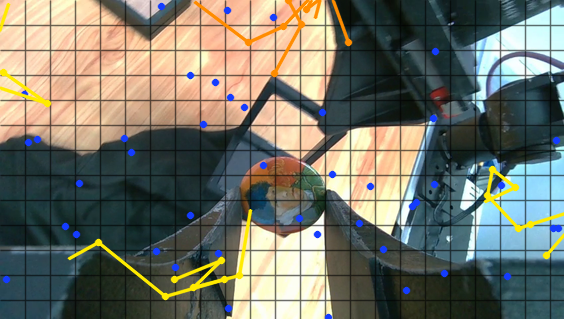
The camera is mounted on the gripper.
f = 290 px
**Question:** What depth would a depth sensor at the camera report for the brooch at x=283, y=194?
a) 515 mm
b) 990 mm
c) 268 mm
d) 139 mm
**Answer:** d

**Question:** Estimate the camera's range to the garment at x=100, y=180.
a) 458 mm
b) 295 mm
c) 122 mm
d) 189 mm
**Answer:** d

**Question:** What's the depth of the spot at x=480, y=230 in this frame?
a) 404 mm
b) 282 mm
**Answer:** a

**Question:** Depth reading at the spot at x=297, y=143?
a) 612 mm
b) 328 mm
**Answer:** b

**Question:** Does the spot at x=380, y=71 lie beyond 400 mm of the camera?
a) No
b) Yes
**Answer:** a

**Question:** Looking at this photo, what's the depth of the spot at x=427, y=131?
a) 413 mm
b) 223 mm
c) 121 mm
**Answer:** a

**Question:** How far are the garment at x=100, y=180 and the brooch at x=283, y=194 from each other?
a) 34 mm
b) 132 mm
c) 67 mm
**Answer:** b

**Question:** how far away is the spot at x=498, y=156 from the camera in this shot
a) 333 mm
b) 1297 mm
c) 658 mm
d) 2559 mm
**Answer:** a

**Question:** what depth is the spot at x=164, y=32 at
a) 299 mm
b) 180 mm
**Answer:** a

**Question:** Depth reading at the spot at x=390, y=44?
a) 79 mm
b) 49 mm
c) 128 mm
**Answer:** c

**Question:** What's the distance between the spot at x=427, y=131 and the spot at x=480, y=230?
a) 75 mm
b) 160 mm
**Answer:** b

